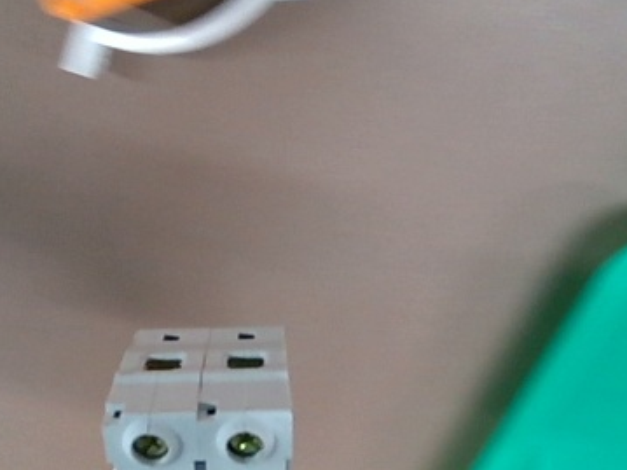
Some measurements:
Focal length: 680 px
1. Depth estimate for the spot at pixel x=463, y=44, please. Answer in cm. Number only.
27.4
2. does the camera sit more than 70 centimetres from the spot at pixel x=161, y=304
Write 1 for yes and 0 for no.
0
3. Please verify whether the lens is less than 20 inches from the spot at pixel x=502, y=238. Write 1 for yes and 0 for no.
1
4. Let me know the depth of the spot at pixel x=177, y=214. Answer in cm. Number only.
30.7
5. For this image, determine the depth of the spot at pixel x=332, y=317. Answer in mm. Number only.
325
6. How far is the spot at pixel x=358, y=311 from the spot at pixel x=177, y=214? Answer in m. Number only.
0.097
